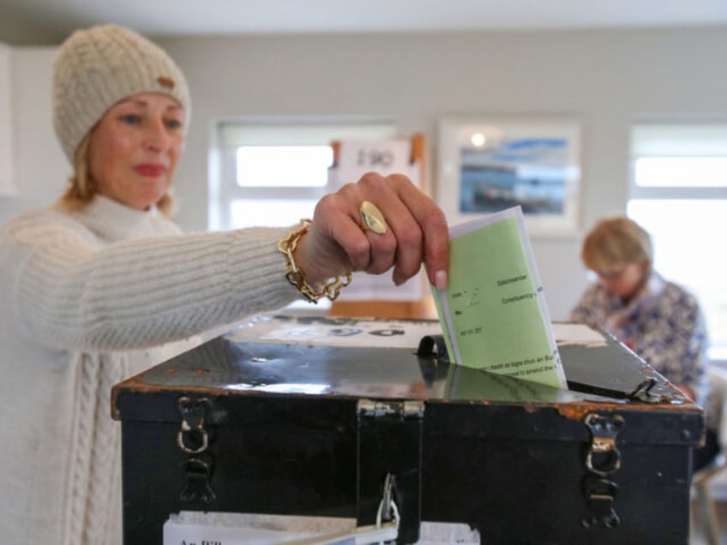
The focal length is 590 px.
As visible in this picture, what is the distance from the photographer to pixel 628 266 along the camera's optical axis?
6.38 feet

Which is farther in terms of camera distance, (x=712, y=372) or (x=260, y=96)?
(x=260, y=96)

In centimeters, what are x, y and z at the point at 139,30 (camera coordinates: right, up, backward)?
(-111, 120, -290)

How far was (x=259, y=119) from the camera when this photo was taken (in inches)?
120

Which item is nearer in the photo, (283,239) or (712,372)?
(283,239)

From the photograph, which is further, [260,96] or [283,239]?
[260,96]

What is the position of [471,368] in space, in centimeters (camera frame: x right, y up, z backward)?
(9, -8, -51)

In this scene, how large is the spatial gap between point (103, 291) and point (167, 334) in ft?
0.25

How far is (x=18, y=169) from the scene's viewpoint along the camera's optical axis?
2.71 m

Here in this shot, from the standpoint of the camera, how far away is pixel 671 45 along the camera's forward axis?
279 centimetres

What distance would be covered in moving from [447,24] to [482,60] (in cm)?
25

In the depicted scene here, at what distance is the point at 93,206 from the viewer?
87 cm

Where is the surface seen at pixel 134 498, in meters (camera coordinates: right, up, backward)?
(-0.18, -0.18, -0.46)

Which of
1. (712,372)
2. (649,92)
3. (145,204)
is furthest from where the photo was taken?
(649,92)

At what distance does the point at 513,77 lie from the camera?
284 centimetres

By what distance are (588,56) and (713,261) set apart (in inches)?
48.3

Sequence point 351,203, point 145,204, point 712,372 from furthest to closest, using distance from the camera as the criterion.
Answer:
point 712,372
point 145,204
point 351,203

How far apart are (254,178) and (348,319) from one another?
8.32 feet

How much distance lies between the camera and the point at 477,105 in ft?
9.45

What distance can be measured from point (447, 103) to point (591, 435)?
8.79 feet

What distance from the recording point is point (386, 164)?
8.68ft

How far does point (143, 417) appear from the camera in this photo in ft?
1.46

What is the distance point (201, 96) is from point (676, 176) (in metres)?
2.46
